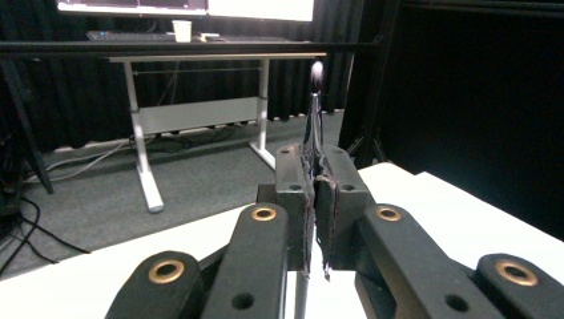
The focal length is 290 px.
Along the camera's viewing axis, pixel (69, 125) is 176.7 centimeters out.
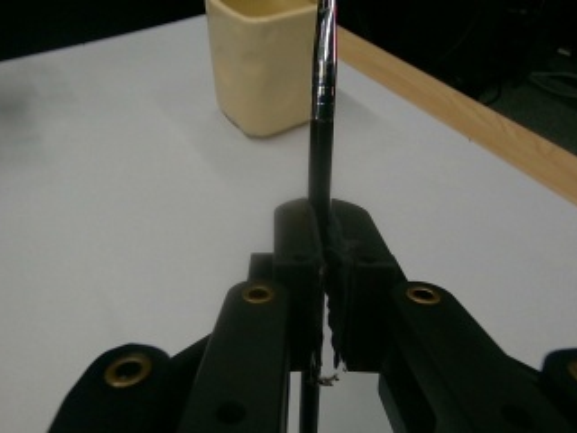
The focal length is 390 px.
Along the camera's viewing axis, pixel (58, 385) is 21.3 centimeters out.
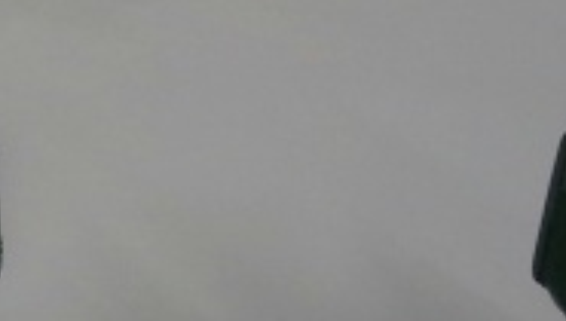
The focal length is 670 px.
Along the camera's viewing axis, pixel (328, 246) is 21.6 centimeters out.
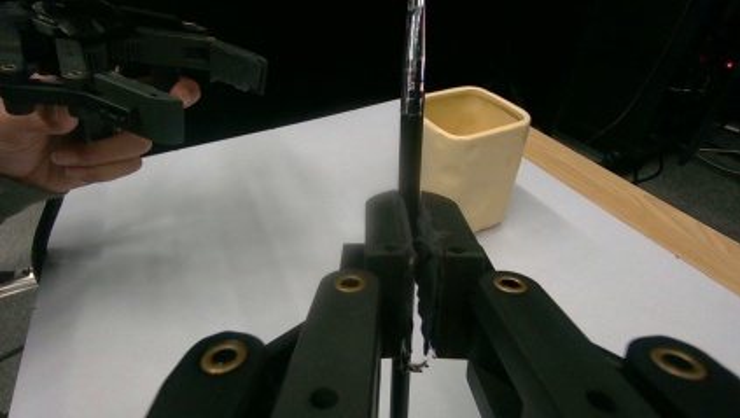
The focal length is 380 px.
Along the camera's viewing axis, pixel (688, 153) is 131.4 centimeters out.
